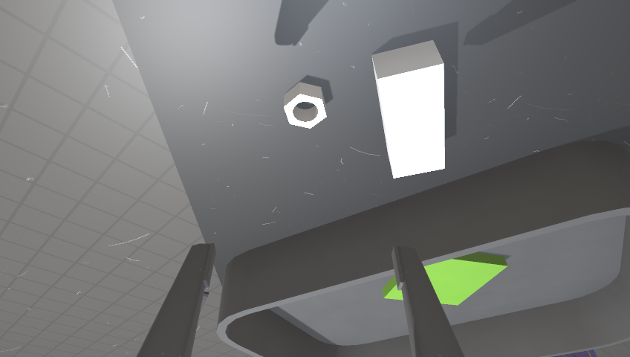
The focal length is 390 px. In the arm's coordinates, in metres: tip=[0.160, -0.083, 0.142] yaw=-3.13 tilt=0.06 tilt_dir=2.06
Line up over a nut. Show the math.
Nut: at (304, 114)
Spot straight below the gripper: (301, 102)
Gap right in the picture ≈ 0.001 m
Gap up in the picture ≈ -0.004 m
Picture right, in the arm's axes = (cos(yaw), sin(yaw)) = (cos(-3.13), sin(-3.13)) = (-1.000, -0.012)
Picture up, in the arm's axes = (-sin(yaw), cos(yaw)) = (0.012, -1.000)
Move = gap right * picture right + gap up * picture up = 0.001 * (-1.000, -0.012) + (-0.004) * (0.012, -1.000) = (-0.001, 0.004) m
Target = tip + move = (0.160, -0.083) + (-0.001, 0.004) = (0.159, -0.079) m
Distance to move = sqrt((-0.001)^2 + 0.004^2) = 0.004 m
Lined up to begin with (within 0.02 m)? 0.004 < 0.02, so yes
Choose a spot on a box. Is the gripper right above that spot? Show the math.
Box: at (412, 107)
Spot straight below the gripper: (301, 102)
Gap right in the picture ≈ 0.050 m
Gap up in the picture ≈ 0.013 m
Picture right, in the arm's axes = (cos(yaw), sin(yaw)) = (cos(-3.13), sin(-3.13)) = (-1.000, -0.012)
Picture up, in the arm's axes = (-sin(yaw), cos(yaw)) = (0.012, -1.000)
Move = gap right * picture right + gap up * picture up = 0.050 * (-1.000, -0.012) + 0.013 * (0.012, -1.000) = (-0.050, -0.014) m
Target = tip + move = (0.160, -0.083) + (-0.050, -0.014) = (0.110, -0.097) m
Distance to move = sqrt((-0.050)^2 + (-0.014)^2) = 0.052 m
Lined up (within 0.02 m)? 0.052 >= 0.02, so no
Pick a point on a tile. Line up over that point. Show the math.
Tile: at (456, 277)
Spot straight below the gripper: (301, 102)
Gap right in the picture ≈ 0.129 m
Gap up in the picture ≈ -0.171 m
Picture right, in the arm's axes = (cos(yaw), sin(yaw)) = (cos(-3.13), sin(-3.13)) = (-1.000, -0.012)
Picture up, in the arm's axes = (-sin(yaw), cos(yaw)) = (0.012, -1.000)
Move = gap right * picture right + gap up * picture up = 0.129 * (-1.000, -0.012) + (-0.171) * (0.012, -1.000) = (-0.131, 0.169) m
Target = tip + move = (0.160, -0.083) + (-0.131, 0.169) = (0.029, 0.086) m
Distance to move = sqrt((-0.131)^2 + 0.169^2) = 0.214 m
Lined up to begin with (within 0.02 m)? 0.214 >= 0.02, so no
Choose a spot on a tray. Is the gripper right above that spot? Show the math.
Tray: at (443, 222)
Spot straight below the gripper: (301, 102)
Gap right in the picture ≈ 0.086 m
Gap up in the picture ≈ -0.069 m
Picture right, in the arm's axes = (cos(yaw), sin(yaw)) = (cos(-3.13), sin(-3.13)) = (-1.000, -0.012)
Picture up, in the arm's axes = (-sin(yaw), cos(yaw)) = (0.012, -1.000)
Move = gap right * picture right + gap up * picture up = 0.086 * (-1.000, -0.012) + (-0.069) * (0.012, -1.000) = (-0.087, 0.068) m
Target = tip + move = (0.160, -0.083) + (-0.087, 0.068) = (0.073, -0.015) m
Distance to move = sqrt((-0.087)^2 + 0.068^2) = 0.110 m
Lined up (within 0.02 m)? 0.110 >= 0.02, so no
